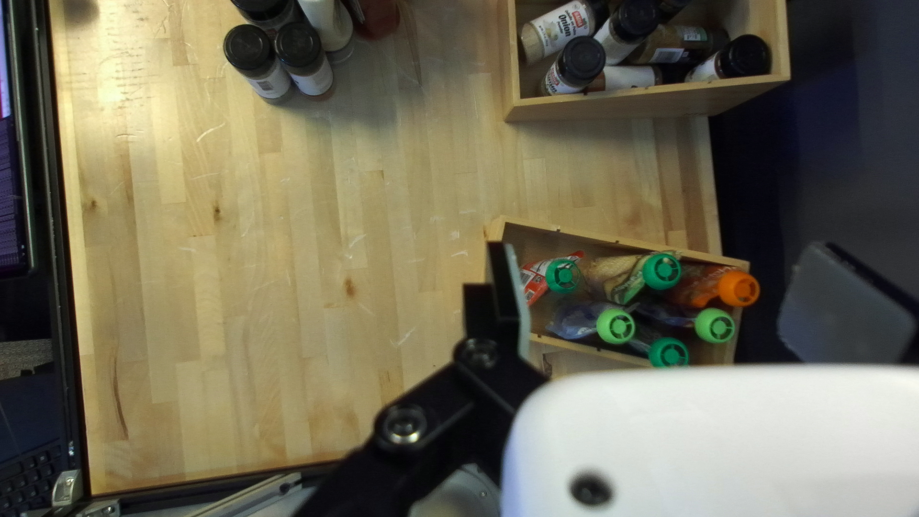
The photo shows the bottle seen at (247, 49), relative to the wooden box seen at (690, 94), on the left.
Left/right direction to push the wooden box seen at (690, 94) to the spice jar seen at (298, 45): left.
